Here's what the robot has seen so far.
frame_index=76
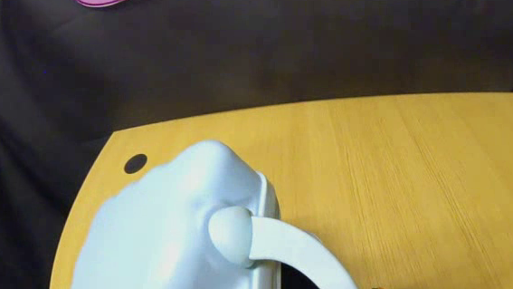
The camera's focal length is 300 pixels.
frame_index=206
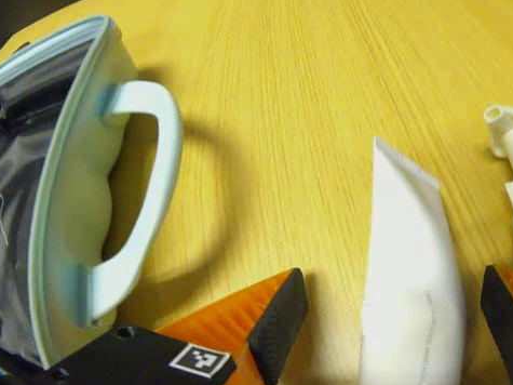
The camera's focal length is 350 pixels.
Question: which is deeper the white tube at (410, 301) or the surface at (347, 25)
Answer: surface at (347, 25)

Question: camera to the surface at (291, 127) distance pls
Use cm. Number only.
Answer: 21.8

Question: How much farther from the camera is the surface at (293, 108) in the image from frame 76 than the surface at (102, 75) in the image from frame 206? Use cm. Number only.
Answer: 40.4

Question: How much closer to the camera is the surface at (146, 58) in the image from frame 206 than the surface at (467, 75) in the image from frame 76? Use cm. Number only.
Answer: 21.3

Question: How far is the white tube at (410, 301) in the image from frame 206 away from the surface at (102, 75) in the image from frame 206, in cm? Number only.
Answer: 22.5

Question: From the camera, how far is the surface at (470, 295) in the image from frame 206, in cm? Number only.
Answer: 13.6

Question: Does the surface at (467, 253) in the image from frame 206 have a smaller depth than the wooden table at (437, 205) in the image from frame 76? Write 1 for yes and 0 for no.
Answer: 1

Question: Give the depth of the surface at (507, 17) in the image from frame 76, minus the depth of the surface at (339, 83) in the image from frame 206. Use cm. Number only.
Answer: 17.3

